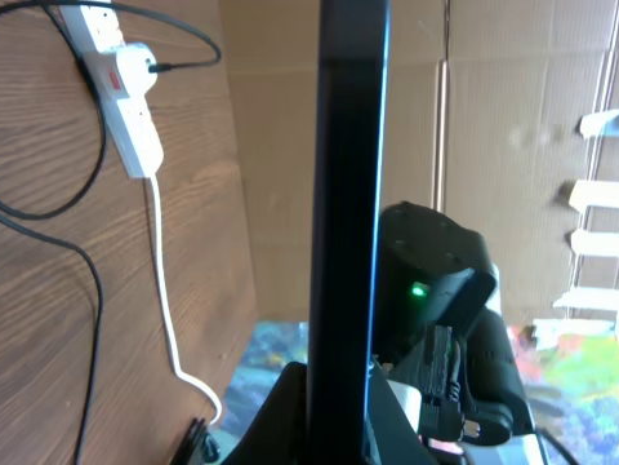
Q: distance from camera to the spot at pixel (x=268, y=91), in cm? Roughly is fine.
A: 89 cm.
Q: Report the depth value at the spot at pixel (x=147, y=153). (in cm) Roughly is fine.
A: 52 cm.
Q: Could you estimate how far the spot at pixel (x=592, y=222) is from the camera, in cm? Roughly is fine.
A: 89 cm.
